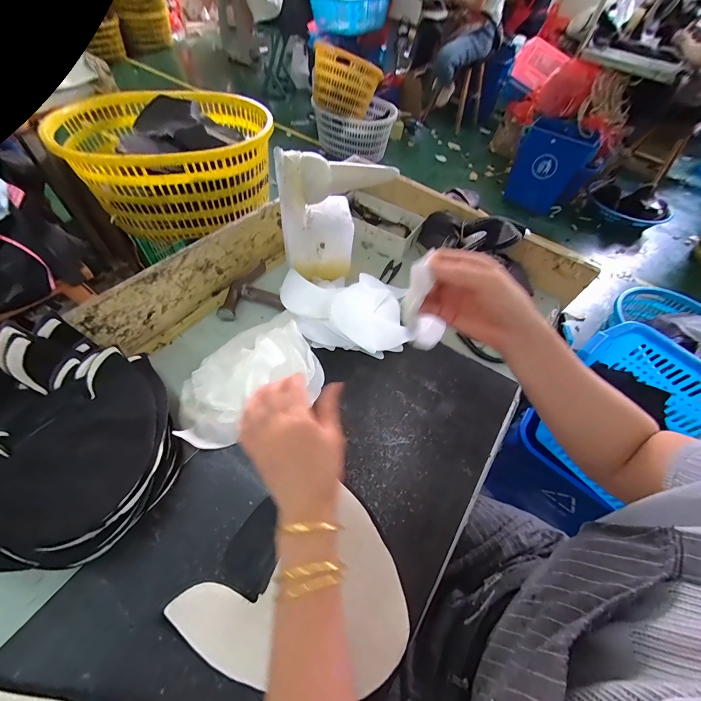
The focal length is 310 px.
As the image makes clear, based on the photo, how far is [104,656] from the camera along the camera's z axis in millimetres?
275

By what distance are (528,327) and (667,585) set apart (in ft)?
0.639

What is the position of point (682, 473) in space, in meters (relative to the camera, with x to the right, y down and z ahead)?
(0.269, 0.100, 0.253)

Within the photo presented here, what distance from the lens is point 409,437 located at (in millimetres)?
409

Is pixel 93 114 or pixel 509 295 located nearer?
pixel 509 295

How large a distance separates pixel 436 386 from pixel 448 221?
352 mm

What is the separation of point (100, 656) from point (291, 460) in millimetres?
247

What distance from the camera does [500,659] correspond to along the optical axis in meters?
0.272

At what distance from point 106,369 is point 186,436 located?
13.8cm

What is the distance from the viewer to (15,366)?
352 mm

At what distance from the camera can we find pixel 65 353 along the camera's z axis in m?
0.387

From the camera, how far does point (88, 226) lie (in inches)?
57.99

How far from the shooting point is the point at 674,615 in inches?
6.91

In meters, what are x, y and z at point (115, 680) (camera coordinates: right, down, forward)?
(-0.201, 0.282, 0.266)

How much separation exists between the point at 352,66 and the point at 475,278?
2.551 metres

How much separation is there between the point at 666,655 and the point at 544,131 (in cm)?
258.2

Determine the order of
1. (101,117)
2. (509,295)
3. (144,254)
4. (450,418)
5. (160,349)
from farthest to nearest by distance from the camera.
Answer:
(144,254)
(101,117)
(160,349)
(450,418)
(509,295)

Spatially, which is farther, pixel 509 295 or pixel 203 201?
pixel 203 201

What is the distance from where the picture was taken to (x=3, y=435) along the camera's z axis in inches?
13.81

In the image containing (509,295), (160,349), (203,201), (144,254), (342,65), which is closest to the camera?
(509,295)

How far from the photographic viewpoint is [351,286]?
1.791ft

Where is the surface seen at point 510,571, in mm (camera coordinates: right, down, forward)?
(202, 280, 395)

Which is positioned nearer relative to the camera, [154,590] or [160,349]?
[154,590]
